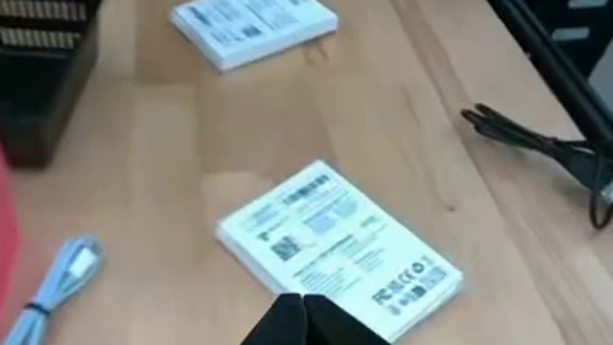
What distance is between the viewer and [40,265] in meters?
0.307

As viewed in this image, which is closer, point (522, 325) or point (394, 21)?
point (522, 325)

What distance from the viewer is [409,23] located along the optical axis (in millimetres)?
526

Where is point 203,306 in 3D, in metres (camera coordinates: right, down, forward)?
(-0.057, 0.075, 0.301)

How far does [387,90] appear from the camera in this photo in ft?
1.489

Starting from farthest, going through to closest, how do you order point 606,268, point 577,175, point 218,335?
point 577,175 > point 606,268 > point 218,335

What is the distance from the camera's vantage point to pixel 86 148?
0.377 m

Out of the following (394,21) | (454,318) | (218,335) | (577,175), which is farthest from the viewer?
(394,21)

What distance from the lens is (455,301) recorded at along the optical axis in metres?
0.323

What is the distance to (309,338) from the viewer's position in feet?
0.274

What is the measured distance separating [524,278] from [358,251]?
0.333ft

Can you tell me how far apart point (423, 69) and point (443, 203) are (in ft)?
0.476

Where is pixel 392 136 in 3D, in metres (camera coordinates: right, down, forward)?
(0.060, -0.025, 0.417)

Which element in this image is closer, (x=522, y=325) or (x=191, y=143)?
(x=522, y=325)

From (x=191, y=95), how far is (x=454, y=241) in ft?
0.717

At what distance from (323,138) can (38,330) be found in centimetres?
23.1

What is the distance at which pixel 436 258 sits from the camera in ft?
1.060

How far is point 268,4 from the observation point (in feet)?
1.630

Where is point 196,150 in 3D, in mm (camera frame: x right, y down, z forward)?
(-78, -16, 387)

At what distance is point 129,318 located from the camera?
290 millimetres

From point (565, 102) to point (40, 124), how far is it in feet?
1.283

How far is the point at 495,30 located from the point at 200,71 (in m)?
0.268

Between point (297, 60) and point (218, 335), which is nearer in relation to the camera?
point (218, 335)
